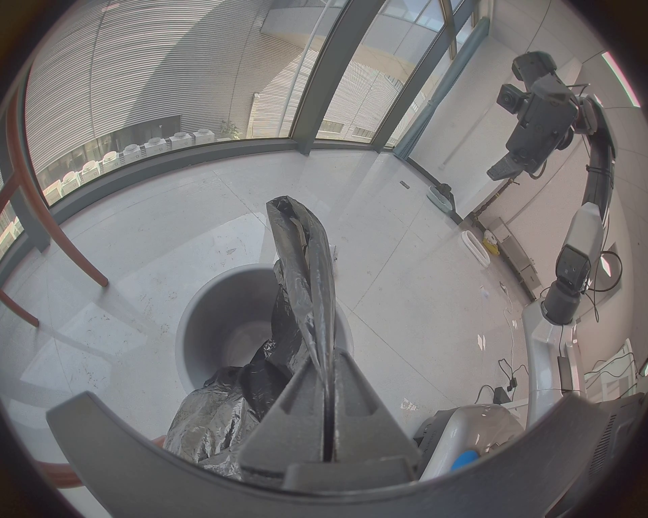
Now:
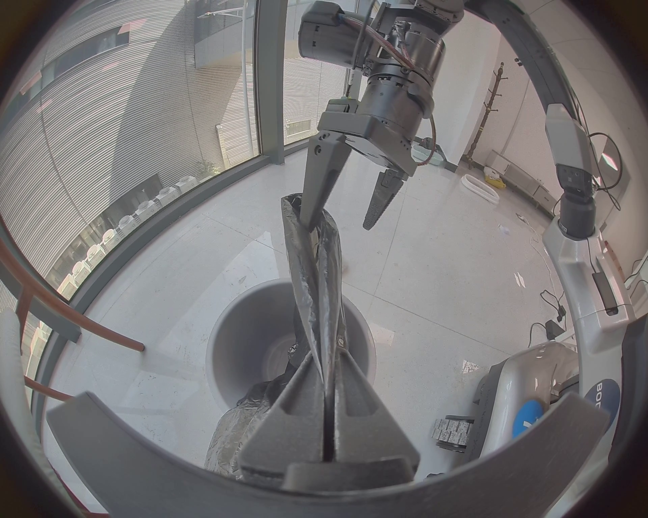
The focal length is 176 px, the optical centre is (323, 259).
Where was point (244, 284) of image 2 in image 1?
[231, 256]
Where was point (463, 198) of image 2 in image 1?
[458, 250]
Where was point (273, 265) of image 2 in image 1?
[269, 249]
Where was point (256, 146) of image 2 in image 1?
[287, 128]
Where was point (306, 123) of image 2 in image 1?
[338, 126]
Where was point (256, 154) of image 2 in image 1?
[284, 135]
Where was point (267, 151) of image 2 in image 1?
[297, 137]
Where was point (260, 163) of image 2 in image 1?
[285, 146]
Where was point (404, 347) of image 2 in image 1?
[365, 368]
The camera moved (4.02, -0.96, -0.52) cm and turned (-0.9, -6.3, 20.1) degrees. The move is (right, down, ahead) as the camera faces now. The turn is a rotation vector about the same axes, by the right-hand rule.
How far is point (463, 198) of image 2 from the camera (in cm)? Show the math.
In image 1: (458, 250)
Lens distortion: too large to triangulate
Depth by eye ≈ 112.4 cm
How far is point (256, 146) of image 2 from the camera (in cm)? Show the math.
In image 1: (287, 128)
Lens distortion: too large to triangulate
Depth by eye ≈ 103.2 cm
